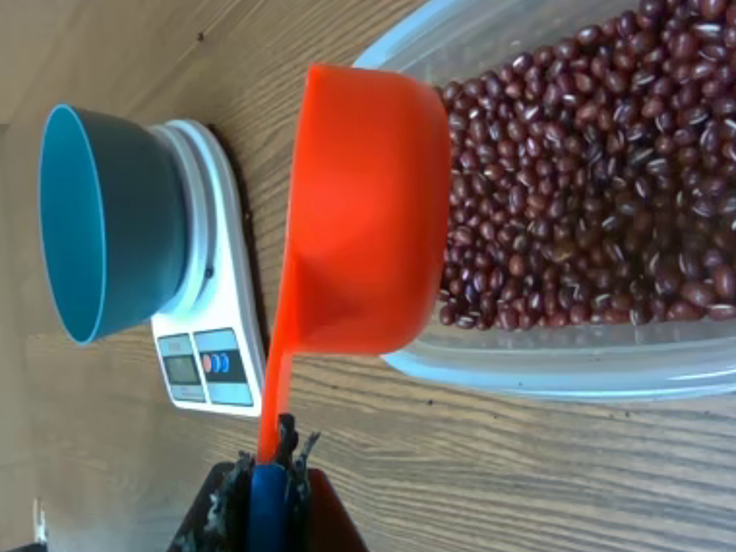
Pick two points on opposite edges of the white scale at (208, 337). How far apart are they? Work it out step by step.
True span ≈ 21.5 cm
Opposite edges: (173, 120), (219, 411)
Span in the image = sqrt((219 - 173)^2 + (411 - 120)^2) = 295 px
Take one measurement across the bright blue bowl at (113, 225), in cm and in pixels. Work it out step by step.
True span ≈ 13.9 cm
Opposite edges: (113, 117), (113, 332)
Span in the image = 332 - 117 = 215 px
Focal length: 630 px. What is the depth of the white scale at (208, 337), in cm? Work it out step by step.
Distance from the camera = focal length * true span / span in the image = 630 * 21.5 / 295 = 45.9 cm
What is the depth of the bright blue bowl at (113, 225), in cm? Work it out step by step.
Distance from the camera = focal length * true span / span in the image = 630 * 13.9 / 215 = 40.7 cm
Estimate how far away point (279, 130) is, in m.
0.395
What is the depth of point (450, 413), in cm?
29.6
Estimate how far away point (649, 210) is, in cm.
18.3
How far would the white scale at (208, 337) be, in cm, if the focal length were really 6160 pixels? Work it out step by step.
Distance from the camera = focal length * true span / span in the image = 6160 * 21.5 / 295 = 448.9 cm
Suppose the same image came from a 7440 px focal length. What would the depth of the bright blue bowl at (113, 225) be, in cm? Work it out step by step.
Distance from the camera = focal length * true span / span in the image = 7440 * 13.9 / 215 = 481.0 cm
